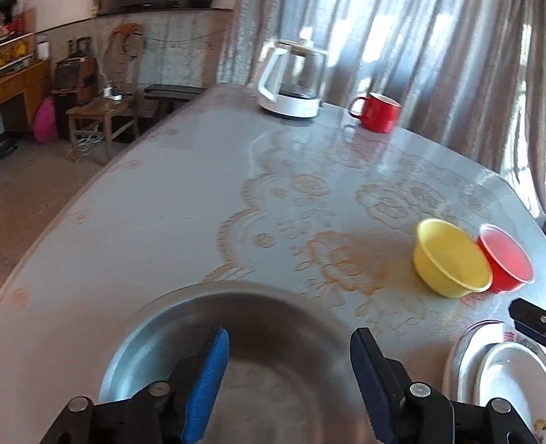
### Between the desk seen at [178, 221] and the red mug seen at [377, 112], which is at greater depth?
red mug

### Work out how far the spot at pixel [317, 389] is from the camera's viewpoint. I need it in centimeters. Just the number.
17.8

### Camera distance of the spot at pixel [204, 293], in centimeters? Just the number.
17.4

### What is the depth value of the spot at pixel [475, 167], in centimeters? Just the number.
70.8

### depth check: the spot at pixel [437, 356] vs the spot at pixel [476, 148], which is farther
spot at pixel [476, 148]

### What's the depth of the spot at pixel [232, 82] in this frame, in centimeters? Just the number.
173.8

